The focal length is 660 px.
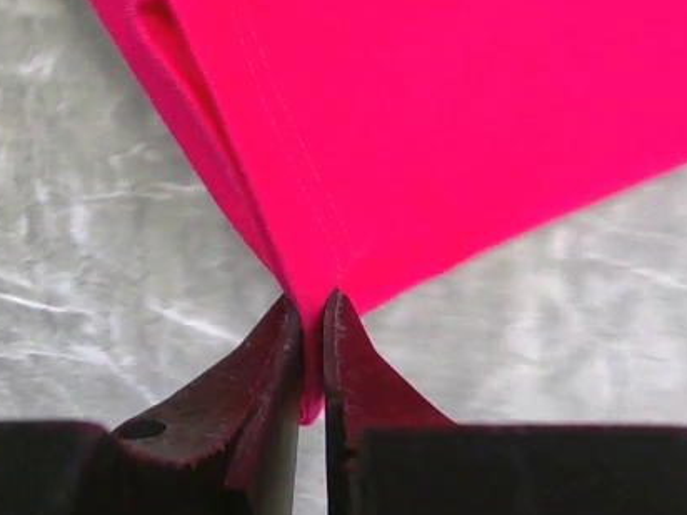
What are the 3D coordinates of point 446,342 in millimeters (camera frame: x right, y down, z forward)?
(31, 25, 198)

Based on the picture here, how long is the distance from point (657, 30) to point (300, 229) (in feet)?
0.363

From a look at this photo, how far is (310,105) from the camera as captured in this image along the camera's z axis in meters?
0.169

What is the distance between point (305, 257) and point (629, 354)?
111 mm

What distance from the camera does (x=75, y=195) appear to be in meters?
0.171

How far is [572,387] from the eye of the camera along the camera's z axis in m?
0.208

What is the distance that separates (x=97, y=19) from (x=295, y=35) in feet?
0.161

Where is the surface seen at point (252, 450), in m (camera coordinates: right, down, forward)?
(-0.012, 0.025, 0.087)

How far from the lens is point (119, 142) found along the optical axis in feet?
0.551

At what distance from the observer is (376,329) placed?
0.193m

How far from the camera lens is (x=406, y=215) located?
18.1 cm

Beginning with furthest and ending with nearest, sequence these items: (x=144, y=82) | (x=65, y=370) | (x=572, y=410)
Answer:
(x=572, y=410), (x=65, y=370), (x=144, y=82)

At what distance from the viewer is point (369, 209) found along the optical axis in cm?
17.9

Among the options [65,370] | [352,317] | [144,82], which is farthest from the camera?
[65,370]

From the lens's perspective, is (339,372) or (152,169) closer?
(339,372)

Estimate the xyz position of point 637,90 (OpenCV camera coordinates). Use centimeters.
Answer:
(8.2, -4.6, 18.0)

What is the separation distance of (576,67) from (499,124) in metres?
0.026

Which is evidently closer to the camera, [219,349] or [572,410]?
[219,349]

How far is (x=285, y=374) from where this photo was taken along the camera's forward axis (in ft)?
0.378

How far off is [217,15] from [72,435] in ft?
0.443

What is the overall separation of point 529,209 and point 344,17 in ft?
0.245

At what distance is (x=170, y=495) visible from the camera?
0.049m

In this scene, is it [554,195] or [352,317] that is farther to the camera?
[554,195]
